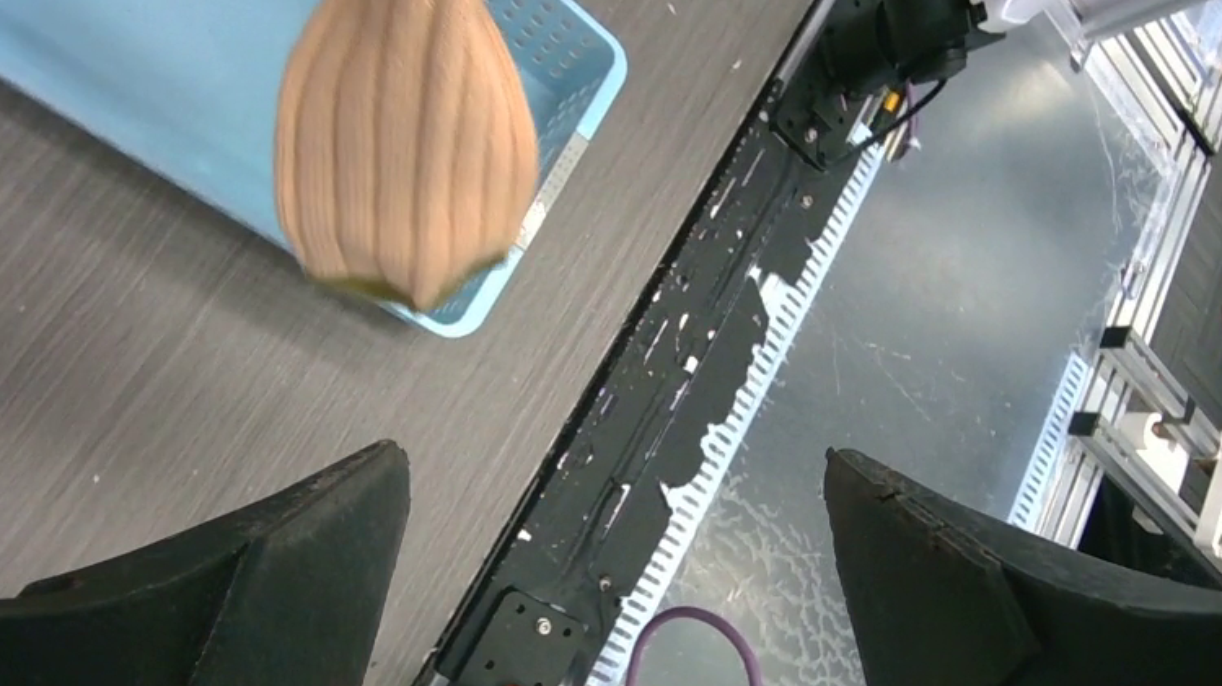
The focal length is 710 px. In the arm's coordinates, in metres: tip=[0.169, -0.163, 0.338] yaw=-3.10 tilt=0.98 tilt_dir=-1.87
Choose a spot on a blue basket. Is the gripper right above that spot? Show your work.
Blue basket: pixel (149, 51)
Going straight down, the gripper lands at: (386, 407)
Offset right in the picture ≈ -0.129 m
Offset up in the picture ≈ 0.197 m
Picture right, in the arm's axes = (cos(yaw), sin(yaw)) = (cos(-3.10), sin(-3.10)) = (-0.999, -0.042)
Picture up, in the arm's axes = (-sin(yaw), cos(yaw)) = (0.042, -0.999)
Move = offset right × picture right + offset up × picture up = -0.129 × (-0.999, -0.042) + 0.197 × (0.042, -0.999) = (0.137, -0.191) m
New position = tip + move = (0.169, -0.163) + (0.137, -0.191) = (0.306, -0.354) m
Distance to move = √(0.137² + (-0.191)²) = 0.235 m
Lined up (within 0.02 m)? 0.235 ≥ 0.02, so no
